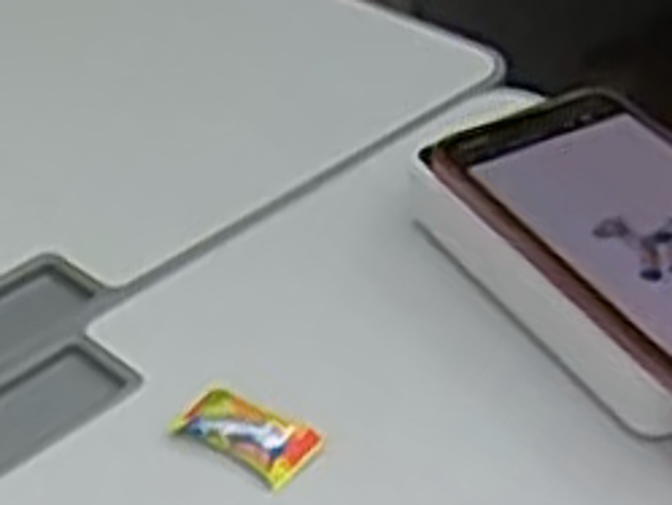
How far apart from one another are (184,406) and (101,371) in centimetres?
3.7

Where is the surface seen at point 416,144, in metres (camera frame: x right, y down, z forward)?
(0.031, -0.041, 0.607)

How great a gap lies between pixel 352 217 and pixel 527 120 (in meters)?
0.07

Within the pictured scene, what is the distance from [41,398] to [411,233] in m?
0.15

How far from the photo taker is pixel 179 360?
1.787 ft

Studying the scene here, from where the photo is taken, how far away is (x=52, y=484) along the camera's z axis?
1.652 ft

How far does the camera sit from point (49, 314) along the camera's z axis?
22.71 inches

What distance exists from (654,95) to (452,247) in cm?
138.9

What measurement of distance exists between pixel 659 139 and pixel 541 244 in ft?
0.23

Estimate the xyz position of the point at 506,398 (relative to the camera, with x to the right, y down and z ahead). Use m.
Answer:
(0.056, 0.048, 0.531)

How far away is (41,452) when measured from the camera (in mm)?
519

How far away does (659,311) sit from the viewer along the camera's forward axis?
489 millimetres

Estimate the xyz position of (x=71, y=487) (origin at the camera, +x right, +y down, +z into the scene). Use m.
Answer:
(-0.084, 0.074, 0.502)

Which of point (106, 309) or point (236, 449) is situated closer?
point (236, 449)

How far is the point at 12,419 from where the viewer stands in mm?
540

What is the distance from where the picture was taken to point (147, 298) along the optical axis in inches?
22.35

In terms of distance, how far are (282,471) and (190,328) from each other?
80 mm

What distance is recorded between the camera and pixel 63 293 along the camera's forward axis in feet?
1.93

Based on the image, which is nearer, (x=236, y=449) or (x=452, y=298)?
(x=236, y=449)

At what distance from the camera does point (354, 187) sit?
1.983 feet
